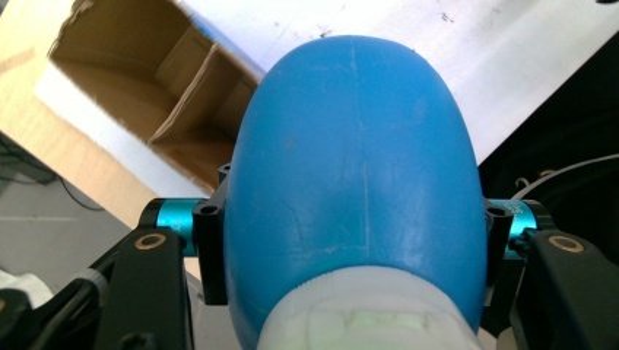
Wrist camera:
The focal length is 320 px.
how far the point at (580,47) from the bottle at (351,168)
Around 46.2 centimetres
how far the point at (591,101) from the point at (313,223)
Around 59.1 centimetres
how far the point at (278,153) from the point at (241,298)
Around 3.4 centimetres
